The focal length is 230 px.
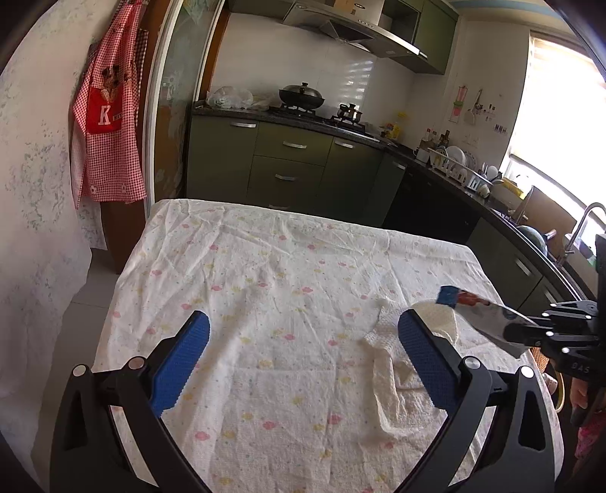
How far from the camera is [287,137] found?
1.275 metres

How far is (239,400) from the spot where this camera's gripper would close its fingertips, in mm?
88

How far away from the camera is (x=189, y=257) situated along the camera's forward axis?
0.243m

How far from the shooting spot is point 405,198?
4.178 ft

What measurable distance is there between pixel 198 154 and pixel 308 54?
116.8 cm

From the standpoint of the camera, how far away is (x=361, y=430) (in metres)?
0.137

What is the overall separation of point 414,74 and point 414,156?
103.8cm

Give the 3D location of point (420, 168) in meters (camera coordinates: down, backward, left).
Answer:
(-0.462, -1.143, -0.678)

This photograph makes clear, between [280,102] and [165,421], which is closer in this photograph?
[165,421]

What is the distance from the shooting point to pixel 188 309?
7.55 inches

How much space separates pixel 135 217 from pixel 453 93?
227.4 cm

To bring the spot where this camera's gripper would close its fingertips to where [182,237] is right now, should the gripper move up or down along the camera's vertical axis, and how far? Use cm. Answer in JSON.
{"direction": "up", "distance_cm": 5.0}

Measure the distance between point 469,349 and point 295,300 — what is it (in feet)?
0.787

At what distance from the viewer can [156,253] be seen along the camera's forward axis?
23.0 cm

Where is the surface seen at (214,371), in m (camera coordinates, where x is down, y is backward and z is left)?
(0.093, -0.153, 0.066)

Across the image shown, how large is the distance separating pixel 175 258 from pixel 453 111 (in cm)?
206.3

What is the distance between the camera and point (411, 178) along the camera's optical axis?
1.217 meters

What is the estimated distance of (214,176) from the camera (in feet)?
4.298

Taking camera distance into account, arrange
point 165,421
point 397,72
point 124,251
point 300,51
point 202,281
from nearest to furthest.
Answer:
1. point 165,421
2. point 202,281
3. point 124,251
4. point 300,51
5. point 397,72

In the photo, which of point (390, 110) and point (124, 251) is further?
point (390, 110)

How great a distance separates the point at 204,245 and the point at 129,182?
2.029 feet

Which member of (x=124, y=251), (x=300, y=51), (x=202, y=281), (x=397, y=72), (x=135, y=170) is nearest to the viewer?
(x=202, y=281)

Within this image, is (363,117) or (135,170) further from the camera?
(363,117)

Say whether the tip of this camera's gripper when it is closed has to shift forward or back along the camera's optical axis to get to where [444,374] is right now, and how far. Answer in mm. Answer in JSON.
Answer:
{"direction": "back", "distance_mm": 68}

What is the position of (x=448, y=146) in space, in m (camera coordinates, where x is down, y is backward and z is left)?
(-0.789, -1.385, -1.122)

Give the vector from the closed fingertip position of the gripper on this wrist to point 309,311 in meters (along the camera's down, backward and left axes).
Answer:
(0.027, -0.100, -0.009)

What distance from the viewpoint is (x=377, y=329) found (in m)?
0.227
